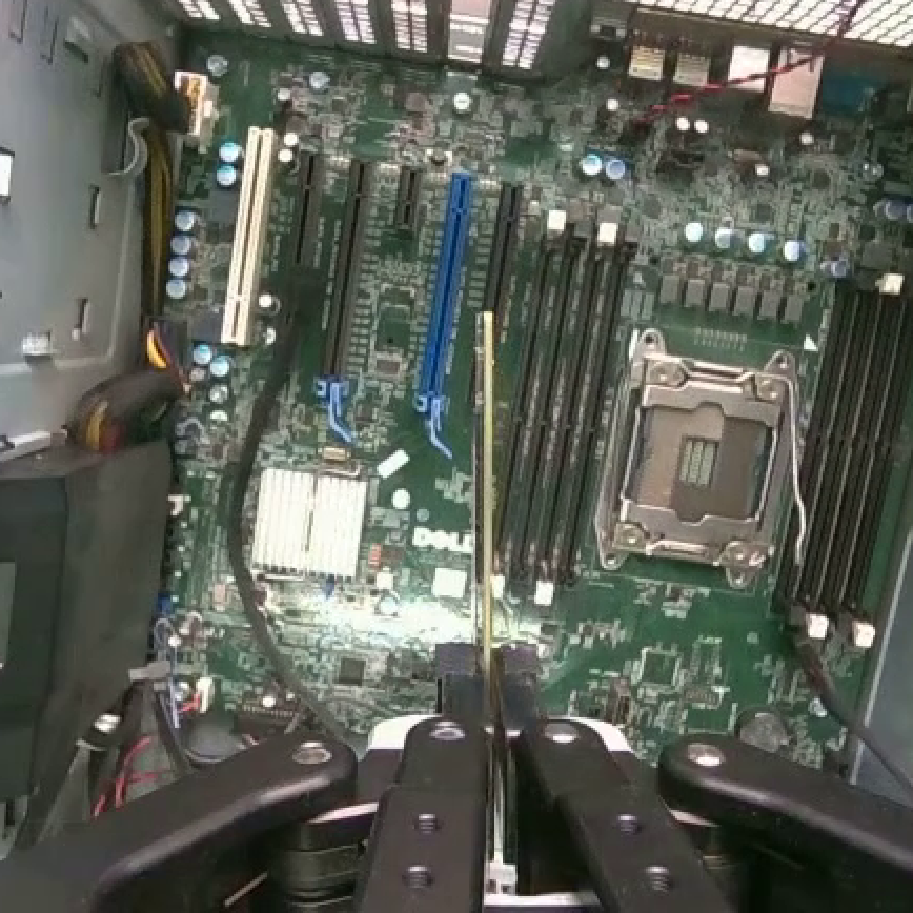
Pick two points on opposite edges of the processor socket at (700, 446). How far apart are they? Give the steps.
Real size: about 8.2 cm
Opposite edges: (682, 558), (714, 365)
Apparent size = sqrt((714 - 682)^2 + (558 - 365)^2) = 196 px
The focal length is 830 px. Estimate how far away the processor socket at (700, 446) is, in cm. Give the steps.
Depth = focal length * real size / apparent size = 830 * 8.2 / 196 = 34.7 cm
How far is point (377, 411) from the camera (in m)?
0.349
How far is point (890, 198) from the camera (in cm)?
33.9
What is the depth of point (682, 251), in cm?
34.1
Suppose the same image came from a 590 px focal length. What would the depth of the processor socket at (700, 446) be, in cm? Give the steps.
Depth = focal length * real size / apparent size = 590 * 8.2 / 196 = 24.7 cm
